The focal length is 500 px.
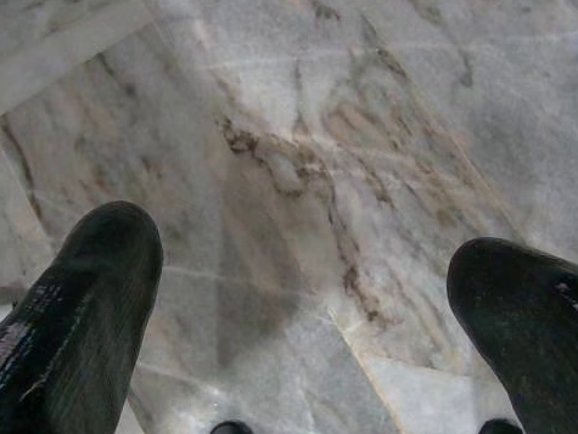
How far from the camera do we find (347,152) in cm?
76.9

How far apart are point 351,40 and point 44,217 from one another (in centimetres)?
55.4

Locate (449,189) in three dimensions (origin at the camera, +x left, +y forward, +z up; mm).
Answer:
(-246, 761, 42)

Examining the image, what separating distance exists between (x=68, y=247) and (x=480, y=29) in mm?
874

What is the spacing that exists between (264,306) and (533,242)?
416 mm

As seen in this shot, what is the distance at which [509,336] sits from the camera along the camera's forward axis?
0.272ft

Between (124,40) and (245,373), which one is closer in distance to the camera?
(245,373)

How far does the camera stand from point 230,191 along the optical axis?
2.461 ft

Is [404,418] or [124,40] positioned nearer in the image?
[404,418]

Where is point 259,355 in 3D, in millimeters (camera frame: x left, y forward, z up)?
(41, 697, -197)

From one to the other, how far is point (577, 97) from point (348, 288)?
485 millimetres

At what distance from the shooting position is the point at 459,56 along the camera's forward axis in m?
0.807

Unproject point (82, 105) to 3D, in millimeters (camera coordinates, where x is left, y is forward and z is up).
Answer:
(329, 783, 177)

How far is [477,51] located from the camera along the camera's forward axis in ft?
2.658

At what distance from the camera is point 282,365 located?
2.280 feet

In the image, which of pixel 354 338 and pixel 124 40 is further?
pixel 124 40

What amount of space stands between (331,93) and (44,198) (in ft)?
1.547

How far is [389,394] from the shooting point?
0.691 meters

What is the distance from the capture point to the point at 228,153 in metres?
0.764

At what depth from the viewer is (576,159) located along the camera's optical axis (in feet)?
2.550

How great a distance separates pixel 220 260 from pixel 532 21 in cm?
64.4
